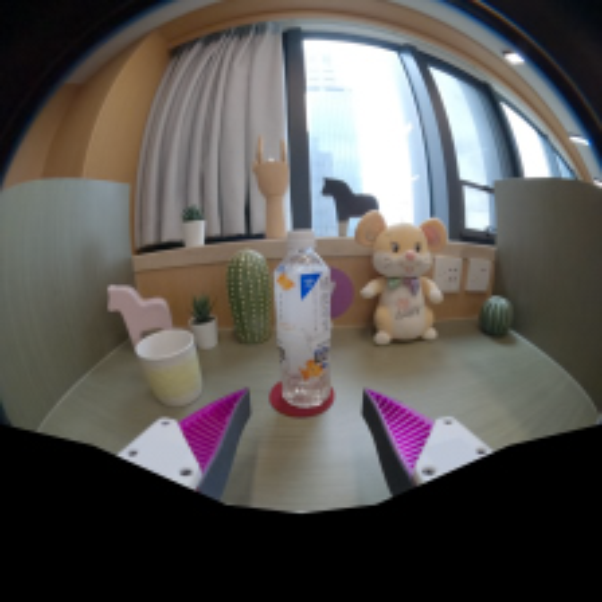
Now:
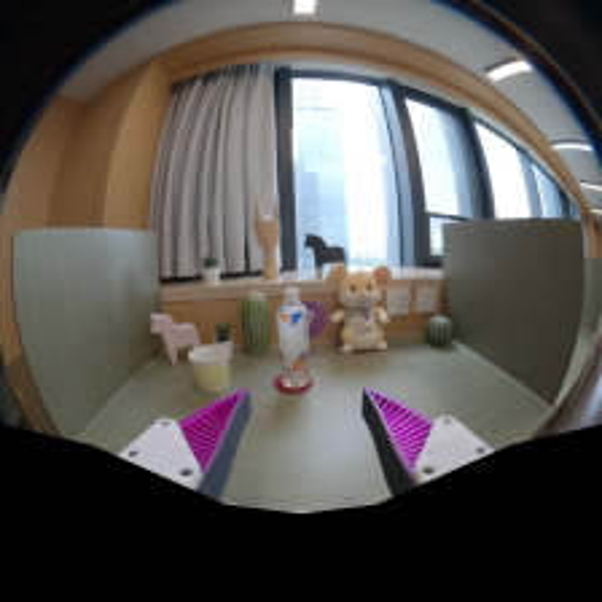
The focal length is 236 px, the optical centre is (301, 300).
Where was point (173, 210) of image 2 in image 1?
[161, 167]
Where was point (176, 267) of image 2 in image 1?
[159, 231]
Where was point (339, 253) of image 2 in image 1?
[371, 203]
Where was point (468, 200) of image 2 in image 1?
[499, 175]
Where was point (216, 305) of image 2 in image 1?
[198, 272]
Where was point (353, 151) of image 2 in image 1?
[375, 110]
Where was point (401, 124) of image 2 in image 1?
[428, 90]
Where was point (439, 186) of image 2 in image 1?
[469, 155]
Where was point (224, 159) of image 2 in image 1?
[223, 109]
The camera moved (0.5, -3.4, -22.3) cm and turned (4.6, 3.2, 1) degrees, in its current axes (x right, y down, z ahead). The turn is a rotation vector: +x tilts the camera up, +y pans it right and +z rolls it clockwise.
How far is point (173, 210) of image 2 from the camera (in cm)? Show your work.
In image 1: (161, 167)
Lens distortion: too large to triangulate
Depth ≈ 87.5 cm
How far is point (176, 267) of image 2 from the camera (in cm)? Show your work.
In image 1: (159, 231)
Lens distortion: too large to triangulate
Depth ≈ 91.6 cm
